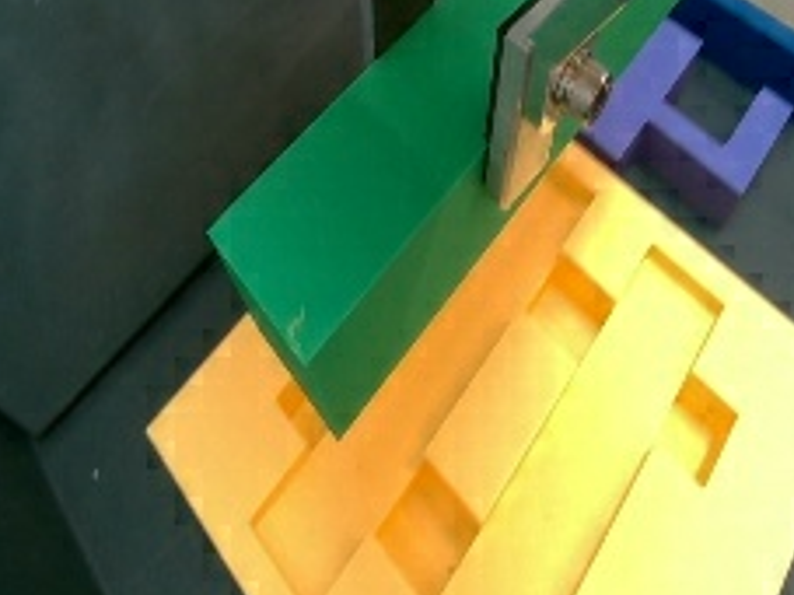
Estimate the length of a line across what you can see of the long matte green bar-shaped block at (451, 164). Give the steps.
Actual size ~ 5.3 cm
Endpoints: (362, 75), (505, 218)
Size in the image = sqrt((505 - 362)**2 + (218 - 75)**2) = 202 px
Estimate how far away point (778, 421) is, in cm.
23.7
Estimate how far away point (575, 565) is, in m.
0.23
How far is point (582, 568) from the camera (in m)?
0.23
